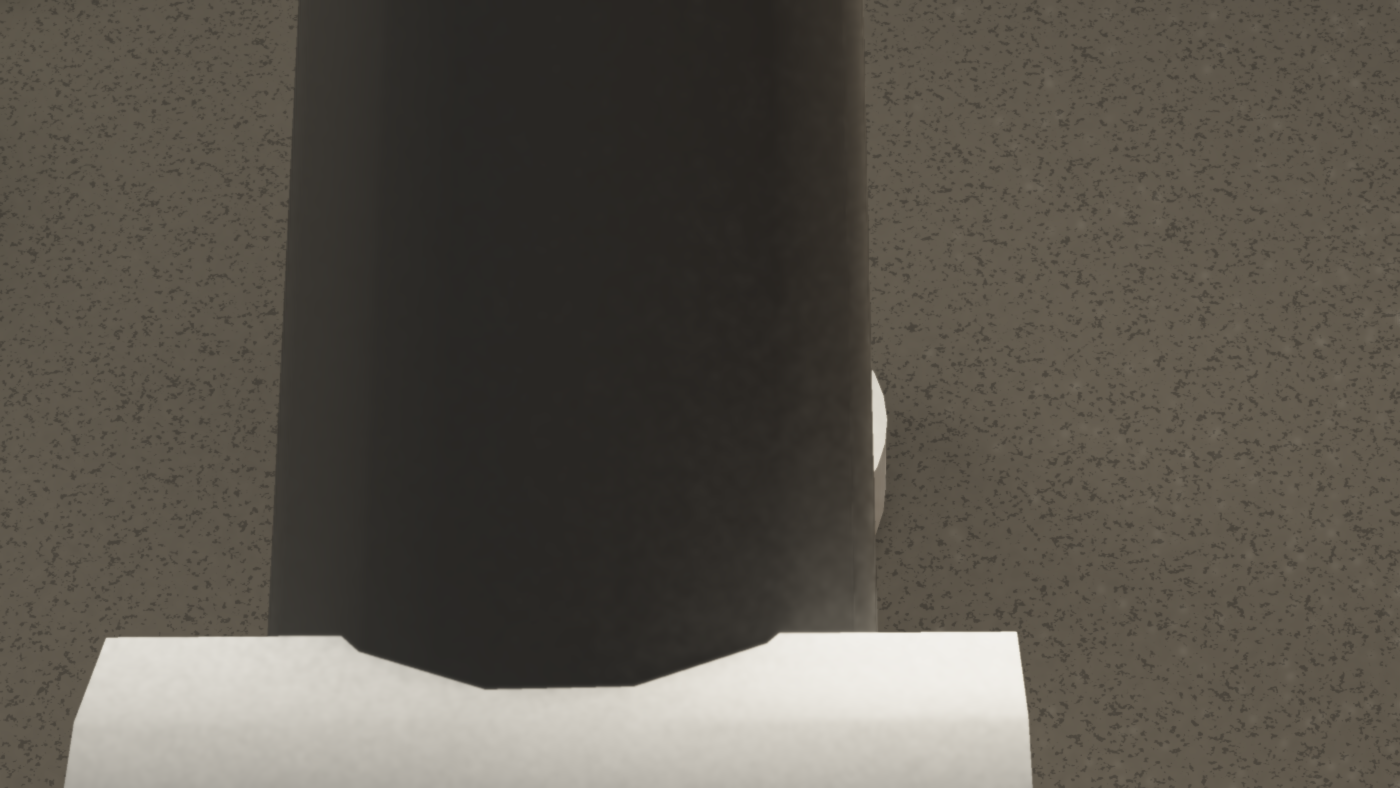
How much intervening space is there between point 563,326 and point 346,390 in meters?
0.021

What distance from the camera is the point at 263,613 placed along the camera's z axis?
986 mm

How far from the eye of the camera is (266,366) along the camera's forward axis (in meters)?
1.045

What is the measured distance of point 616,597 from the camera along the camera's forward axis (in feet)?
1.036

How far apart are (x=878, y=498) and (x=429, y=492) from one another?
669mm

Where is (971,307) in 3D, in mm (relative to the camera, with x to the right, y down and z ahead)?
(76, -24, 1054)

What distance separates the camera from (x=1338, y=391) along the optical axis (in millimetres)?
1030

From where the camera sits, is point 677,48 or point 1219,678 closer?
point 677,48

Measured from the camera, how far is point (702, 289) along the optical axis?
33.1 cm

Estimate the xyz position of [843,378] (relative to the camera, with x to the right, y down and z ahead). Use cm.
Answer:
(1.3, -0.1, 34.0)

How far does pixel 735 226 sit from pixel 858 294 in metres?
0.020

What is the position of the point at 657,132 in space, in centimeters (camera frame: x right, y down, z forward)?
(-0.4, -2.3, 33.5)

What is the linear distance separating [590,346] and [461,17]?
3.6 cm

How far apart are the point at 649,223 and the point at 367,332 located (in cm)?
2.7

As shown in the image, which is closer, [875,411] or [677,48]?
[677,48]

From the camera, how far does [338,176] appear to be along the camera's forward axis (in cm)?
34.4

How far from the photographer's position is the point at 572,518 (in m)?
0.319

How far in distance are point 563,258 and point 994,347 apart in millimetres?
721

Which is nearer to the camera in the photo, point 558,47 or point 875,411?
point 558,47

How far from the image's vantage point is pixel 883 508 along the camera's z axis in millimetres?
999

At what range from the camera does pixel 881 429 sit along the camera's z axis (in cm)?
98.1
